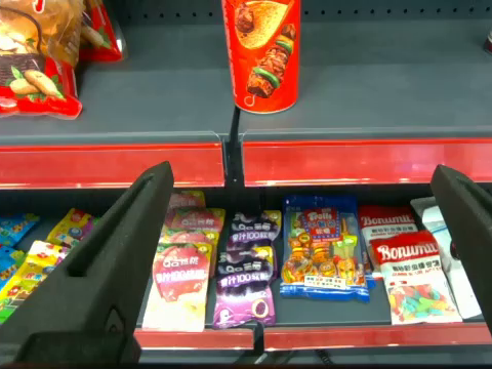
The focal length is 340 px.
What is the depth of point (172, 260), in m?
0.636
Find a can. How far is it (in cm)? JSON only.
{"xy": [262, 21], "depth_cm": 26.6}
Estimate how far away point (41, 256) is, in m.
0.678
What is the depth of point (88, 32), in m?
0.406
